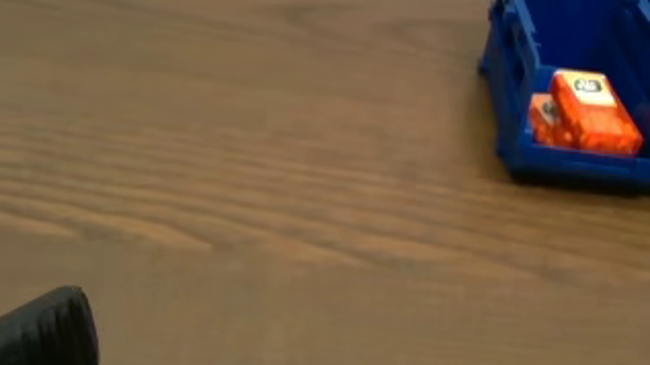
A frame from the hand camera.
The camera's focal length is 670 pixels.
length estimate for the orange candy at (595, 119): 6.0 cm
